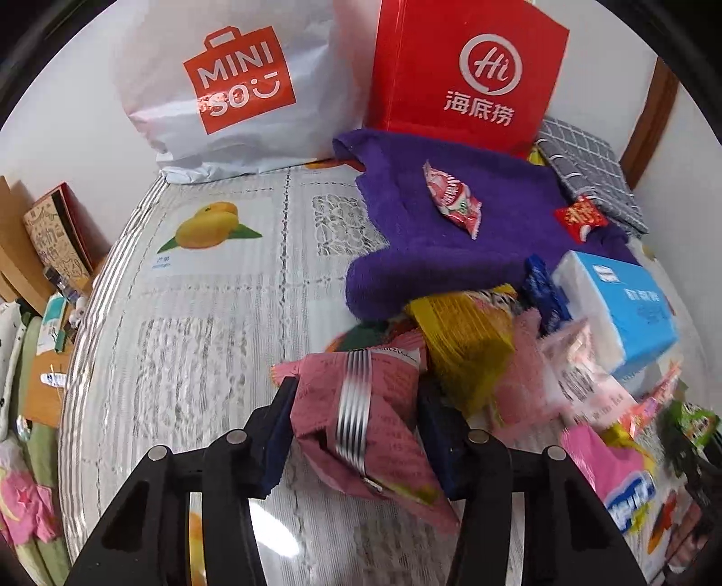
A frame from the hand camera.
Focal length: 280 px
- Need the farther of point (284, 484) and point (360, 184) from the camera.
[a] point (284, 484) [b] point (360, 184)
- b
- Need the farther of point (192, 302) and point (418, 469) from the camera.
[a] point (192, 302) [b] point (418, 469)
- a
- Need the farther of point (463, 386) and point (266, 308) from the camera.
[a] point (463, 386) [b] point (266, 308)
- b
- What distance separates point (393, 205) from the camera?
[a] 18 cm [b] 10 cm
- a
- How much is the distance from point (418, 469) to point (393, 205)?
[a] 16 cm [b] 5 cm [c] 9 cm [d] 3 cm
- a
